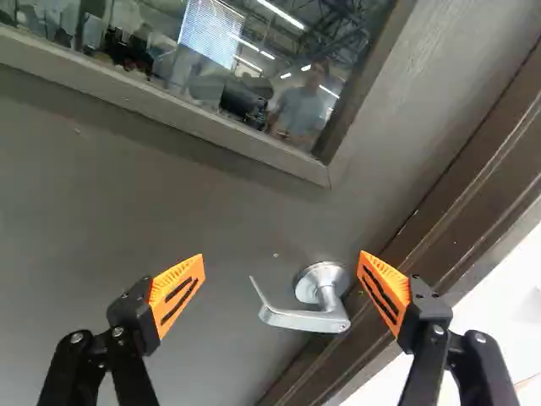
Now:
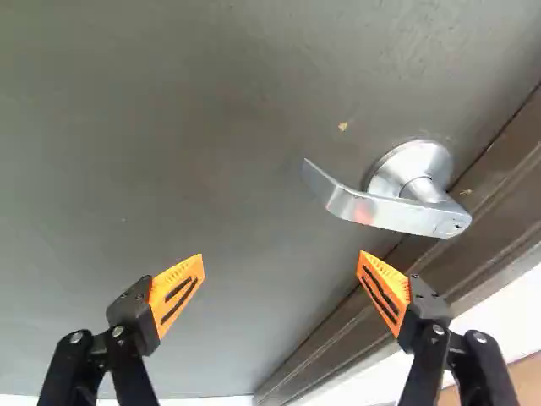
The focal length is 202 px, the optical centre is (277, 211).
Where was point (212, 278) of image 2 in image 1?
[173, 351]
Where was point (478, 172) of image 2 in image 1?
hidden
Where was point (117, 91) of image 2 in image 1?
[127, 237]
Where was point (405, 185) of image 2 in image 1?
[319, 288]
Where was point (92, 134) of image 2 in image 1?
[102, 258]
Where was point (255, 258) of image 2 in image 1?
[212, 334]
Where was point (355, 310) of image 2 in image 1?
[297, 376]
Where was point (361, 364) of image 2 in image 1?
out of view
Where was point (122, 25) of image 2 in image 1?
[140, 207]
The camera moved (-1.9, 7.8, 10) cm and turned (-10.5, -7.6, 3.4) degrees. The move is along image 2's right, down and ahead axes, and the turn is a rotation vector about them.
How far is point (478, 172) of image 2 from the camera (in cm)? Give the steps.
Same point in image 1: hidden, so can't triangulate
Estimated depth ≈ 20.1 cm
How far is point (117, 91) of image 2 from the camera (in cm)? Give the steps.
Same point in image 1: (127, 237)
Lens distortion: small
Corrected for the turn = (127, 237) rotated by (10.5, 7.6, -3.4) degrees = (167, 206)
Shift in y = 206 - 91 = 115 px
Pixels from centre = 206 - 211 = -5 px
Depth = (focal length · move down - pixels from centre · move ahead) / shift = (202 · 7.8 - (-5) · 10) / 115 = (1575.6 - (-50)) / 115 = 1625.6 / 115 = 14.1 cm
